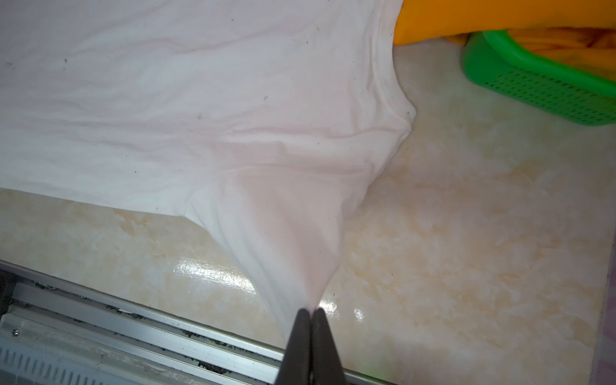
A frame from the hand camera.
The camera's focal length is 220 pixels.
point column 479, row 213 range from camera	29.1 cm
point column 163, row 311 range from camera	30.5 cm
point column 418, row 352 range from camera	28.5 cm
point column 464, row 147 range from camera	29.8 cm
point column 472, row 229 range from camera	29.1 cm
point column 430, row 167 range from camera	29.9 cm
